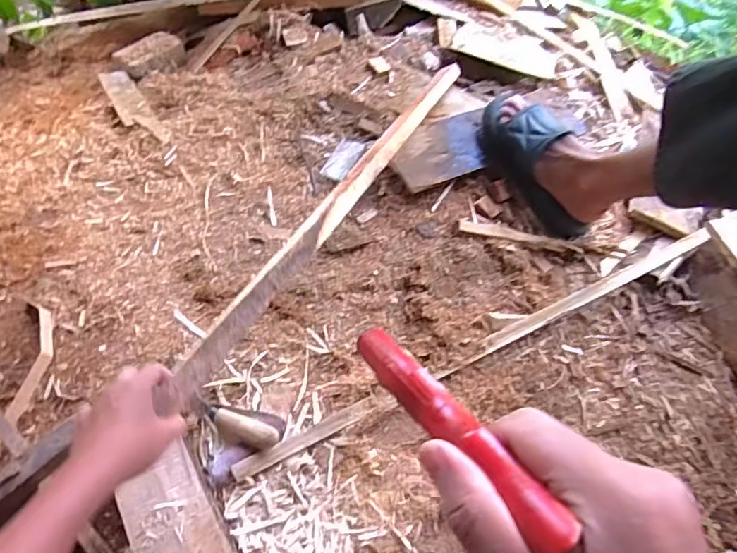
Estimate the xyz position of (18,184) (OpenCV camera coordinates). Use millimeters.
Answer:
(-564, -149, 790)

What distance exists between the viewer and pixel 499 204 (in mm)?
881

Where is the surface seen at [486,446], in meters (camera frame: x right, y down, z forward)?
(0.047, 0.068, 0.211)

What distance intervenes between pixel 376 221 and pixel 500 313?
0.798ft

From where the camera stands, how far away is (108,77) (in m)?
0.963

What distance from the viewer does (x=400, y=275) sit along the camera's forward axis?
79.6 cm

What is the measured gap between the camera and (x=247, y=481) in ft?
2.019

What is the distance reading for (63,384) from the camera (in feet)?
2.207

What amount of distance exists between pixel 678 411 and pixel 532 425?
2.222 ft

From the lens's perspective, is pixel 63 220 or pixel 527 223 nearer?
pixel 63 220

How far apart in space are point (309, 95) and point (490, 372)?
585 mm

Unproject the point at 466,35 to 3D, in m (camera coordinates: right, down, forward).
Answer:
(0.199, -0.496, 1.090)

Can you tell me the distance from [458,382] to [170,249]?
48.0 cm

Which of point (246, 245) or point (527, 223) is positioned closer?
point (246, 245)

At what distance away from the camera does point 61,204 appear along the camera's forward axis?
2.620 feet

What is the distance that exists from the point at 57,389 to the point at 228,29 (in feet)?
2.490

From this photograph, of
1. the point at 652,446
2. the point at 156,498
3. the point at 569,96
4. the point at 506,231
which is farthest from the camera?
the point at 569,96

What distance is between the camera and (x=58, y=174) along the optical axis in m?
0.815

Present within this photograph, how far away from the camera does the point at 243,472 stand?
0.614 m

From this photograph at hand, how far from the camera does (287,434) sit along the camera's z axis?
2.135 ft

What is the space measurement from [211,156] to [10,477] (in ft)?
1.868

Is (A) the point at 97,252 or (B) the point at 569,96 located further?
(B) the point at 569,96

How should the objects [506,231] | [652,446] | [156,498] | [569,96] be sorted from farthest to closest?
[569,96] → [506,231] → [652,446] → [156,498]
